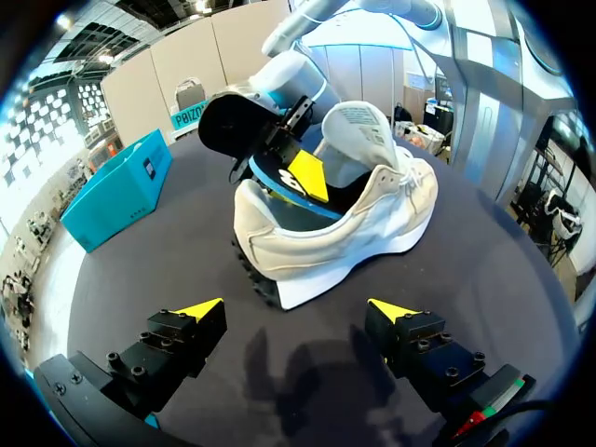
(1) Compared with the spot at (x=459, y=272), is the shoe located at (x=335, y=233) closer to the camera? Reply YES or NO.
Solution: YES
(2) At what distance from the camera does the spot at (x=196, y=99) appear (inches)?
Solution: approx. 51 inches
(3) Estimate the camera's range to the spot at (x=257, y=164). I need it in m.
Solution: approx. 0.14 metres
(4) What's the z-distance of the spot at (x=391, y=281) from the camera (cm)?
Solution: approx. 19 centimetres
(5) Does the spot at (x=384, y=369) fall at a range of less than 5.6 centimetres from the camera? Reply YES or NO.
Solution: NO
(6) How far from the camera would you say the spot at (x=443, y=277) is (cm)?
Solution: approx. 18 centimetres
